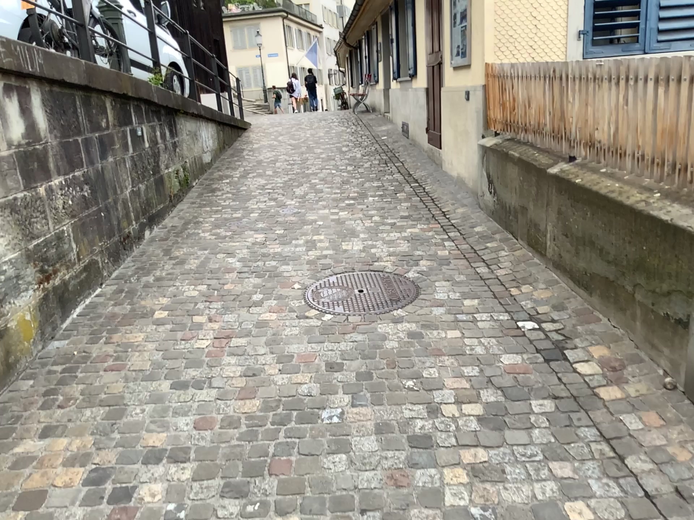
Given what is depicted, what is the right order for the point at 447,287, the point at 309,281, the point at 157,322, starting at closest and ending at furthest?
1. the point at 157,322
2. the point at 447,287
3. the point at 309,281

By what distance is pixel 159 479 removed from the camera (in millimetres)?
2105

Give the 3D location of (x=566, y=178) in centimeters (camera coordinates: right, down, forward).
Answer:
(134, -48, 341)

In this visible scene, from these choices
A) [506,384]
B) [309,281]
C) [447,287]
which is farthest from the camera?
[309,281]

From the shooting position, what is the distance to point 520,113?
4.23 meters

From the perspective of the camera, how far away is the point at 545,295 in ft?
11.5

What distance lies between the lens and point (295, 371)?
9.25 ft

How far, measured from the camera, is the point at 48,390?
9.05ft

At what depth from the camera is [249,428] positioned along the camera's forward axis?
238 centimetres

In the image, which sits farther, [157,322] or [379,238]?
[379,238]

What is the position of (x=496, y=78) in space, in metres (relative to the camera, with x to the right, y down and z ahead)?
(1.25, -1.46, 4.62)

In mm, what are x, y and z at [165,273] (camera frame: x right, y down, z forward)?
(-1308, 99, 4285)

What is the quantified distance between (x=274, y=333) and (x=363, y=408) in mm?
925

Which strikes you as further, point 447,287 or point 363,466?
point 447,287

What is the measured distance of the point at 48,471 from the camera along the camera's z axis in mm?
2184

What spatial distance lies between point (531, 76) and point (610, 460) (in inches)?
108

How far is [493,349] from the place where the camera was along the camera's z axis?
2.92 meters

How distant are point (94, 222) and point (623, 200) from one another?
125 inches

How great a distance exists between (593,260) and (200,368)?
217 centimetres

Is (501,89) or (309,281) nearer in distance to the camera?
(309,281)

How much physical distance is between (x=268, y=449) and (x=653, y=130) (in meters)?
2.21

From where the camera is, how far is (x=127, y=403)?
2604mm

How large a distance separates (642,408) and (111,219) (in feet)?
11.5
